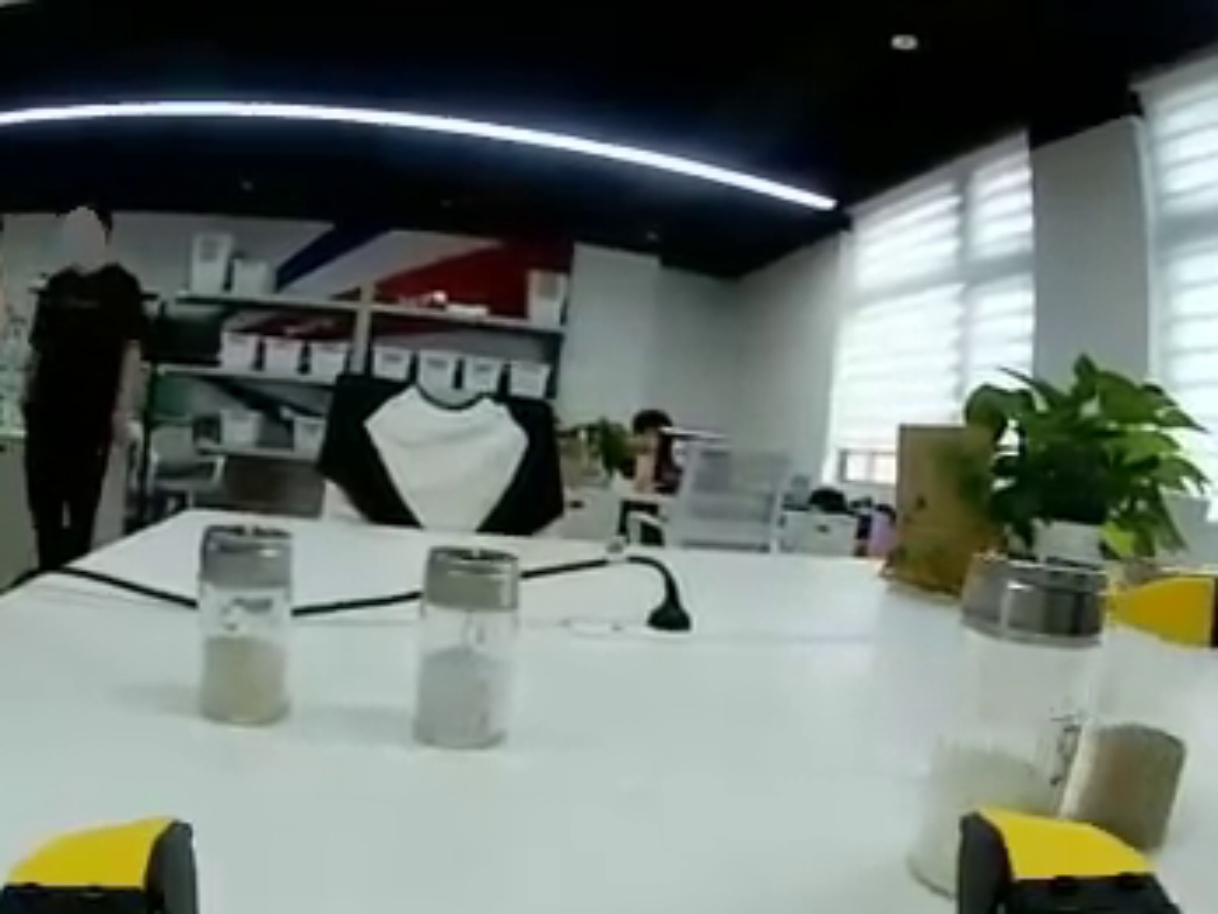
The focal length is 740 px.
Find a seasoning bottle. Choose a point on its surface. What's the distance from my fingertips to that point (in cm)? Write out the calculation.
Where the fingertips would meet: pixel (571, 789), depth ~ 12.4 cm
Seasoning bottle: pixel (470, 597), depth ~ 31.7 cm
Ahead = object depth - fingertip depth = 31.7 - 12.4 = 19.3 cm
Right of the fingertips ~ -4.8 cm
Down from the fingertips ~ -1.0 cm
Total distance = sqrt(ahead**2 + right**2 + down**2) = sqrt(19.3**2 + (-4.8)**2 + (-1.0)**2) = 19.9 cm
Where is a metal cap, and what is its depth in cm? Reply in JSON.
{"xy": [1030, 600], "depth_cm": 20.1}
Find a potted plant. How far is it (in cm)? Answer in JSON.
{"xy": [1086, 460], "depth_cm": 77.9}
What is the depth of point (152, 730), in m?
0.273
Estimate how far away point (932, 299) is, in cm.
332.7
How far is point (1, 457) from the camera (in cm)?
240.4
